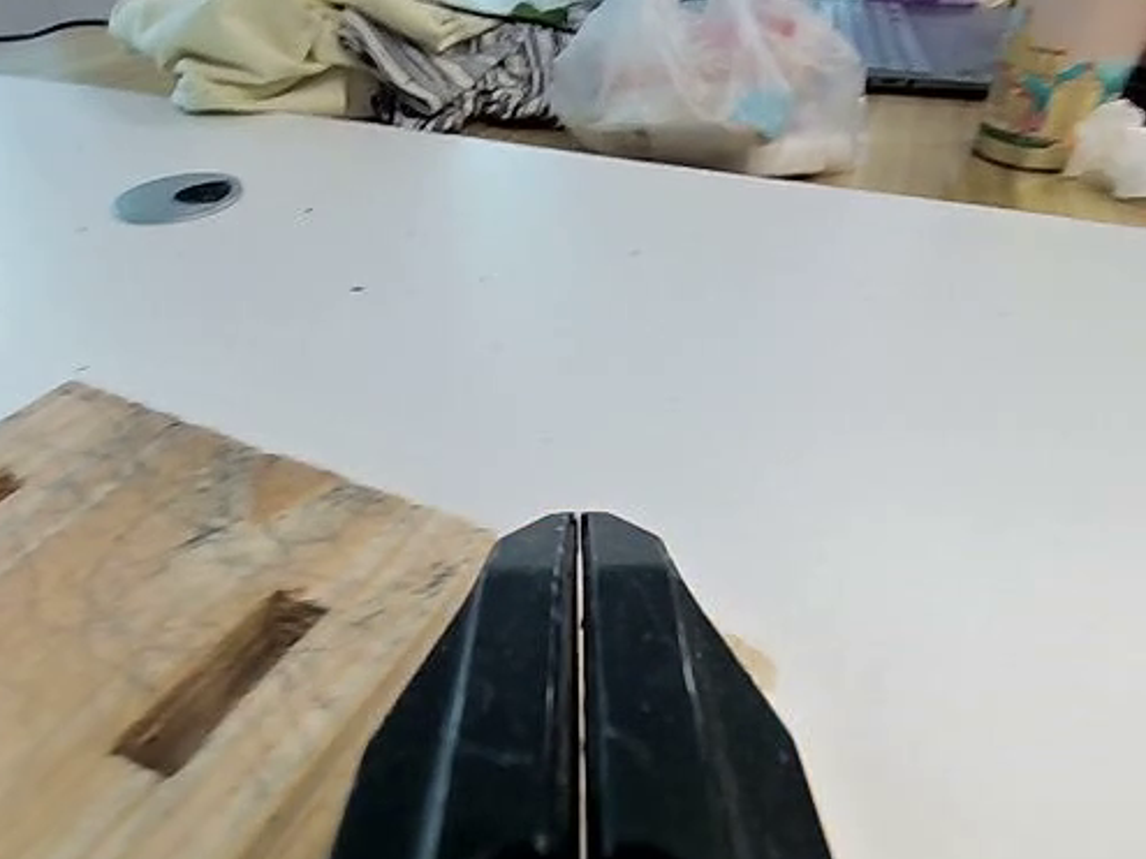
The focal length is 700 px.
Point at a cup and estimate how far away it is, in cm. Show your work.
Pixel: (1080, 28)
Opposite edges: (1022, 11), (1133, 64)
Apparent span = sqrt((1133 - 1022)^2 + (64 - 11)^2) = 123 px
Physical span: about 6.7 cm
Distance from the camera = focal length * physical span / apparent span = 700 * 6.7 / 123 = 38.1 cm
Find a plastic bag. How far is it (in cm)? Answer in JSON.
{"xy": [704, 63], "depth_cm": 38.8}
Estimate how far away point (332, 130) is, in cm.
43.5
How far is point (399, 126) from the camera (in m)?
0.464
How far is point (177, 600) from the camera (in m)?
0.140
